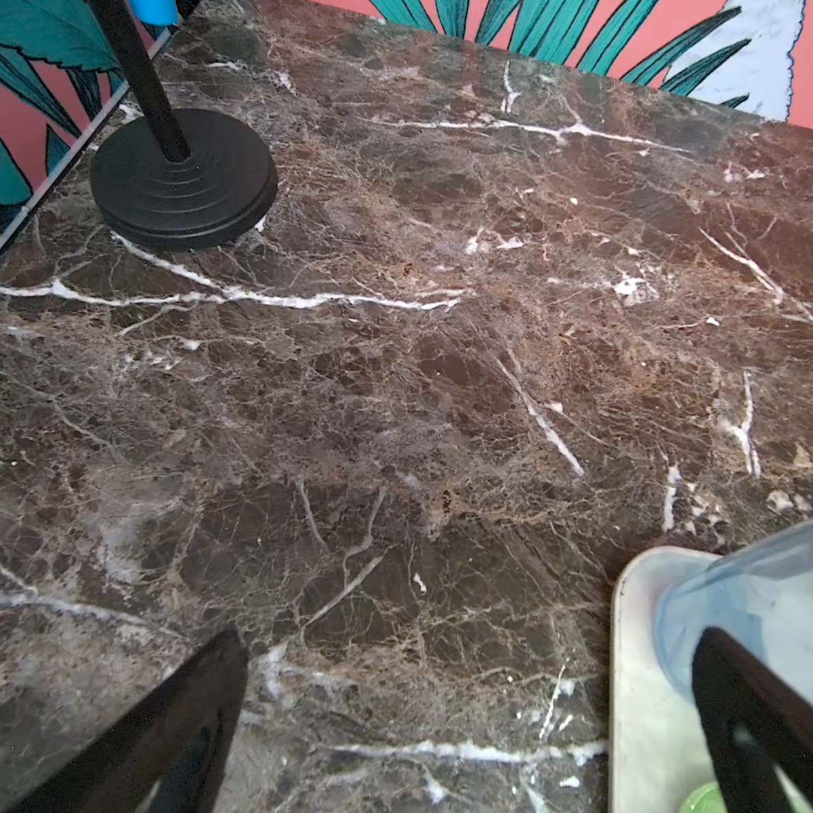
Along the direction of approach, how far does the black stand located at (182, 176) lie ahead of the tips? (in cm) 26.6
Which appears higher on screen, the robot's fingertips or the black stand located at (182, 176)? the black stand located at (182, 176)
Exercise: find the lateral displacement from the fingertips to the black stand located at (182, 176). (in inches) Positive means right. -7.1
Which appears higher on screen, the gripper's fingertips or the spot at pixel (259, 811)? the gripper's fingertips
